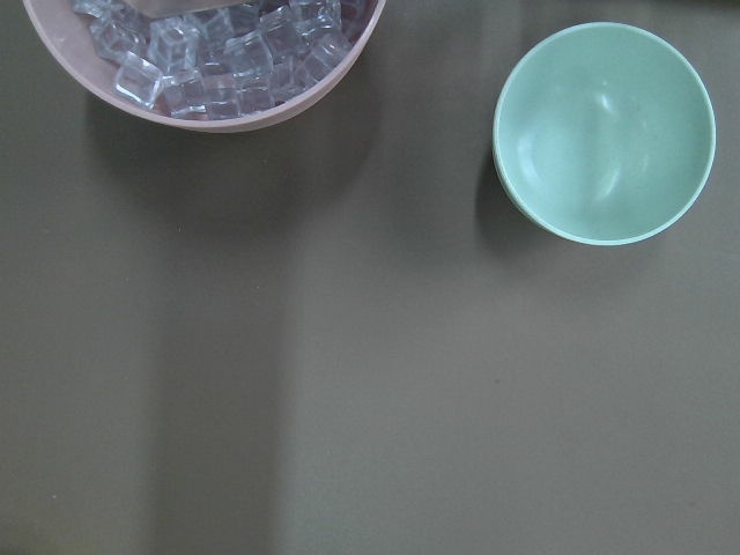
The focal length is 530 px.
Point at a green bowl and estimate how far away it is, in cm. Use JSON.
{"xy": [604, 133], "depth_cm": 36.9}
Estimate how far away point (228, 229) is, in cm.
37.0
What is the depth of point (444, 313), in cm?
37.3
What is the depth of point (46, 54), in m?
0.368
